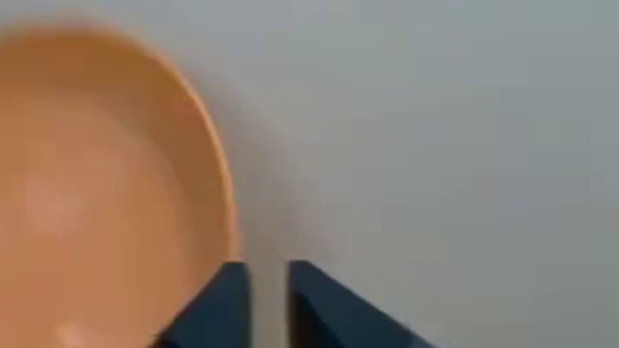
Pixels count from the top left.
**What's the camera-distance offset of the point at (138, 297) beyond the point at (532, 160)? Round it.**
The difference in camera distance, the point at (138, 297) minus the point at (532, 160), is 3 cm.

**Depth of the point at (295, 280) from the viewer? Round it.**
The distance between the camera and the point at (295, 280) comes out to 10 cm.

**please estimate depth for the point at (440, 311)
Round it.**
The estimated depth of the point at (440, 311) from the camera is 19 cm.

